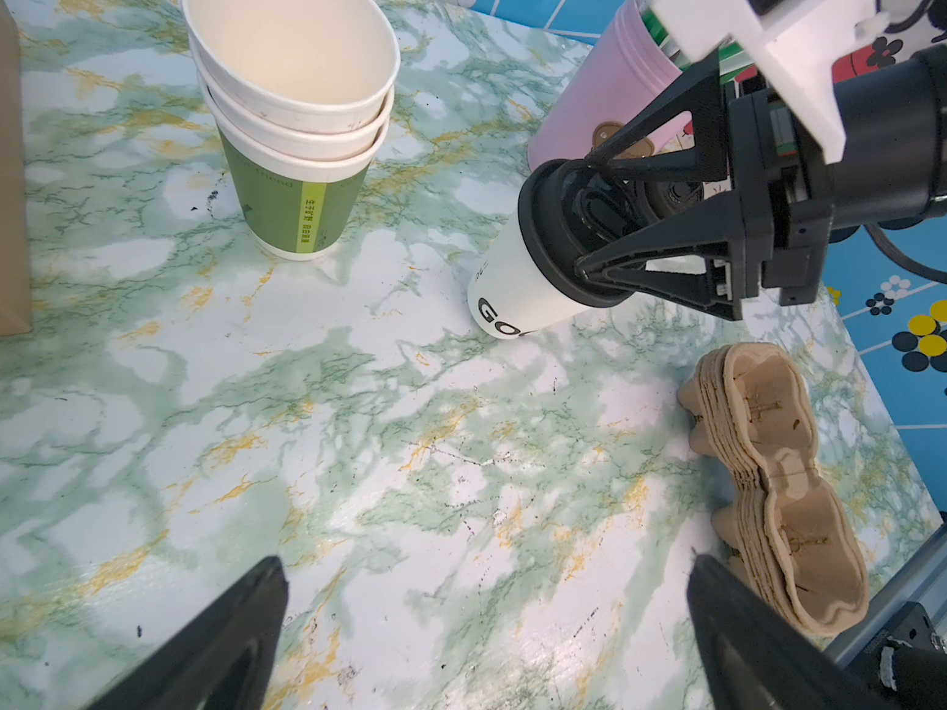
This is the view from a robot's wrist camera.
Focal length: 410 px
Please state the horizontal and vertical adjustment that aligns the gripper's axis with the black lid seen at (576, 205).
5.4 centimeters to the right, then 5.0 centimeters up

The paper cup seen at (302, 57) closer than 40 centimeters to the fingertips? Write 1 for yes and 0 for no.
1

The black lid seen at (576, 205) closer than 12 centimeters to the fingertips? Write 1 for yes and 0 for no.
0

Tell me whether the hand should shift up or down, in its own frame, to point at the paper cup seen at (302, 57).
up

